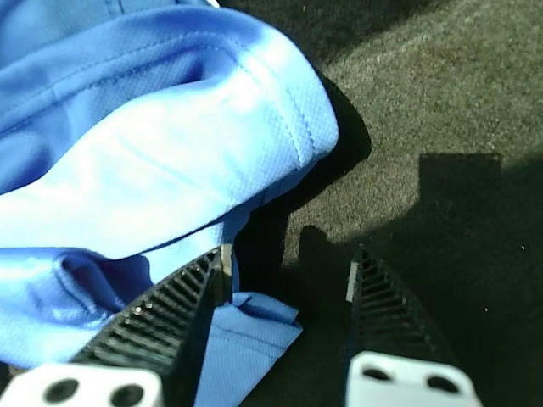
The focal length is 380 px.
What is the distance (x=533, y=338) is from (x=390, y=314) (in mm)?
157

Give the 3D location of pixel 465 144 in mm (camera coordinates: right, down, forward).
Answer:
(91, -24, 173)

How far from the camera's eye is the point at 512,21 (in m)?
0.159

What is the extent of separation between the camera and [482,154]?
174 millimetres

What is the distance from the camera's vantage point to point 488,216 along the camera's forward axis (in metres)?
0.182

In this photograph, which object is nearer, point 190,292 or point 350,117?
point 190,292

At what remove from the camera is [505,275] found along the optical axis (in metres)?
0.191

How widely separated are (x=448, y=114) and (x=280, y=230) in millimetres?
92

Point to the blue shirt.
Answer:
[153,153]

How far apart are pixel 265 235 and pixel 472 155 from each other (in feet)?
0.333

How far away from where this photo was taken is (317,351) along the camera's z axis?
0.682 feet

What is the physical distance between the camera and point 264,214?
0.189 m

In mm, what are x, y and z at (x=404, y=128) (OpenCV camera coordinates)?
(63, -31, 171)

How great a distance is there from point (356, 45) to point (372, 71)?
0.51 inches

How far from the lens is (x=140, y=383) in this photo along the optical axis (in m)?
0.072

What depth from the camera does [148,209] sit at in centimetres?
17.2

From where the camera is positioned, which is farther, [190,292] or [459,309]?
[459,309]
